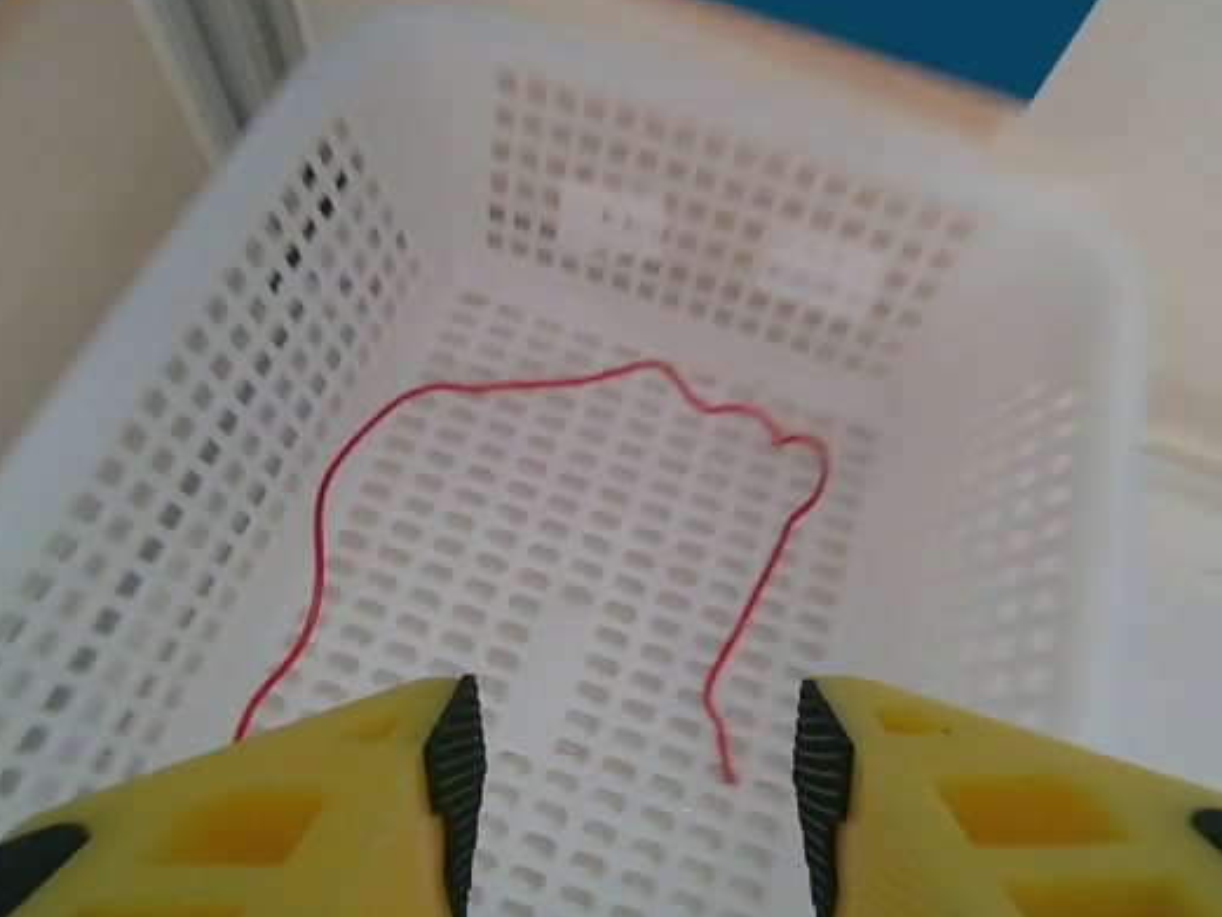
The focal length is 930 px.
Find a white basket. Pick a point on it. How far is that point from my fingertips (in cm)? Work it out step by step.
Where the fingertips would meet: pixel (638, 722), depth ≈ 9.4 cm
White basket: pixel (838, 268), depth ≈ 31.9 cm
Forward = object depth - fingertip depth = 31.9 - 9.4 = 22.5 cm
Right of the fingertips ≈ 7.3 cm
Down from the fingertips ≈ -7.3 cm
Distance = √(forward² + right² + down²) = √(22.5² + 7.3² + (-7.3)²) = 24.8 cm
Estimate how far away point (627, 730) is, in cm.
29.3
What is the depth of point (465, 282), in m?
0.36
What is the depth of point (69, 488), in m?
0.22
